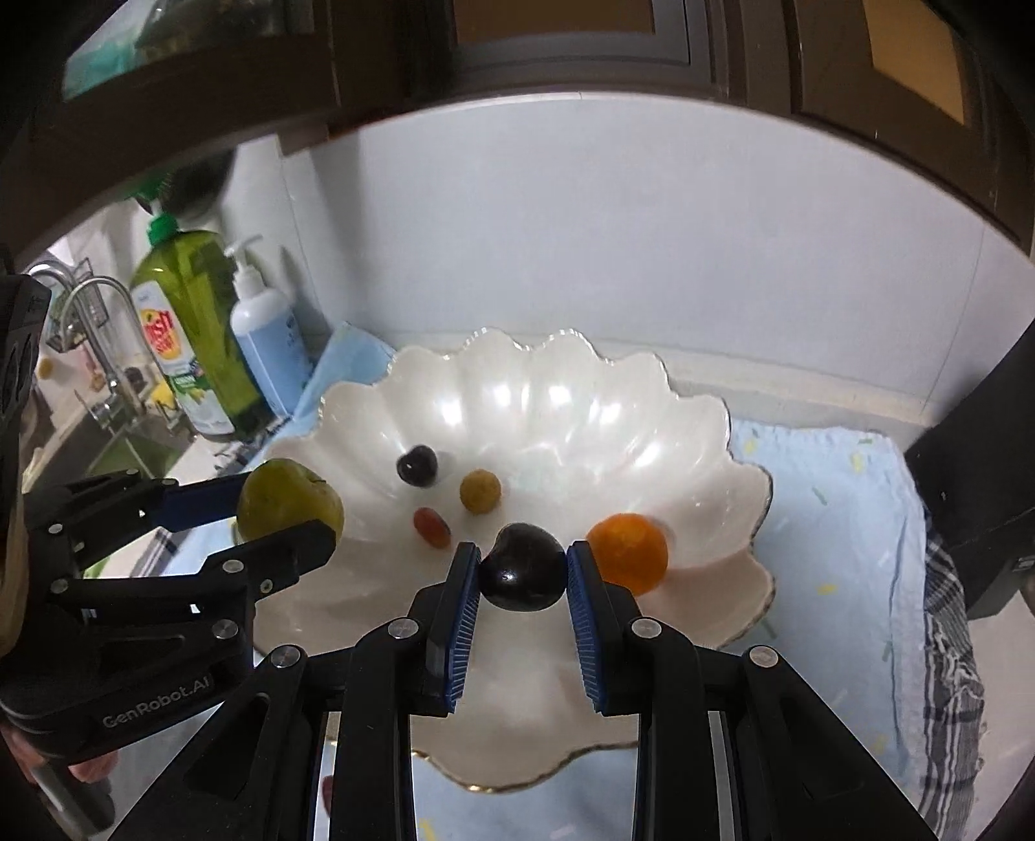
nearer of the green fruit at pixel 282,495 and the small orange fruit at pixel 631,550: The green fruit.
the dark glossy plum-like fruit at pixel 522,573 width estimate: 25 mm.
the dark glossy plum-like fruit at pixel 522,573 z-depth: 110 mm.
